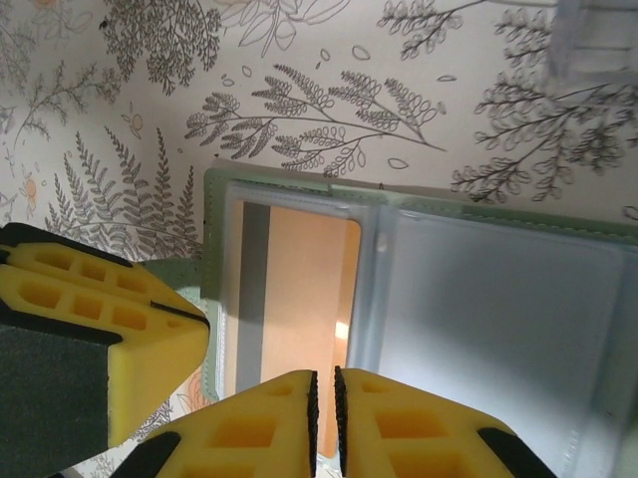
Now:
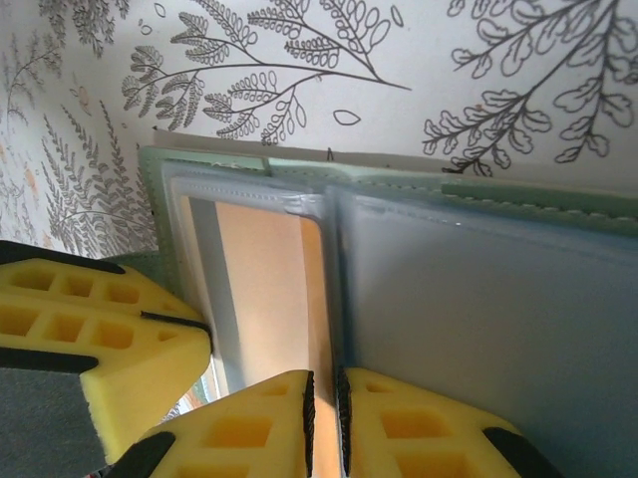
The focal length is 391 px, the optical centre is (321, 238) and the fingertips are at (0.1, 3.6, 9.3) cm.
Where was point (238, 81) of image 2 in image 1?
[311, 130]
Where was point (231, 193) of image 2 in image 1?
[289, 203]
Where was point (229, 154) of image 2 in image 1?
[295, 179]
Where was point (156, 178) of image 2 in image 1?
[216, 194]
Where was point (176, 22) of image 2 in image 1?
[261, 82]
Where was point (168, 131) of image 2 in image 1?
[230, 159]
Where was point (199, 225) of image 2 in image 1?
[248, 235]
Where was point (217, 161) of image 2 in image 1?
[284, 183]
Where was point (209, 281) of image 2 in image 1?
[245, 281]
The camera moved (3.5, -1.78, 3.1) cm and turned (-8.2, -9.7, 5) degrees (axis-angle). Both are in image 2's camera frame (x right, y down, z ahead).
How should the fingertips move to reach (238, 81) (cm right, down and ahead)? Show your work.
In image 1: (311, 130)
Lens distortion: small
Without the rotation = (311, 130) rotated by (8.2, 9.7, -5) degrees = (366, 64)
Disparity in x = 366 - 238 = 128 px
Pixels from centre = 366 - 321 = 45 px
Depth = (focal length * move right - pixels from centre * move ahead) / disparity = (391 * 3.5 - 45 * 3.1) / 128 = (1368.5 - 139.5) / 128 = 1229 / 128 = 9.6 cm
Right of the camera = (x - centre x) * depth / focal length = (238 - 321) * 9.6 / 391 = -2.0 cm
Down from the camera = (y - centre y) * depth / focal length = (81 - 238) * 9.6 / 391 = -3.9 cm
Offset = (right, down, depth) - fingertips = (-2.0, -3.9, 9.6) - (0.1, 3.6, 9.3) = (-2.1, -7.5, 0.3) cm
Between the fingers? no
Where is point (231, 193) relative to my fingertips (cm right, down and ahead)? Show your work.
In image 1: (289, 203)
Lens distortion: small
Without the rotation = (289, 203) rotated by (8.2, 9.7, -5) degrees = (350, 146)
Disparity in x = 350 - 231 = 119 px
Pixels from centre = 350 - 321 = 29 px
Depth = (focal length * move right - pixels from centre * move ahead) / disparity = (391 * 3.5 - 29 * 3.1) / 119 = (1368.5 - 89.9) / 119 = 1278.6 / 119 = 10.7 cm
Right of the camera = (x - centre x) * depth / focal length = (231 - 321) * 10.7 / 391 = -2.5 cm
Down from the camera = (y - centre y) * depth / focal length = (193 - 238) * 10.7 / 391 = -1.2 cm
Offset = (right, down, depth) - fingertips = (-2.5, -1.2, 10.7) - (0.1, 3.6, 9.3) = (-2.6, -4.8, 1.4) cm
Between the fingers? no
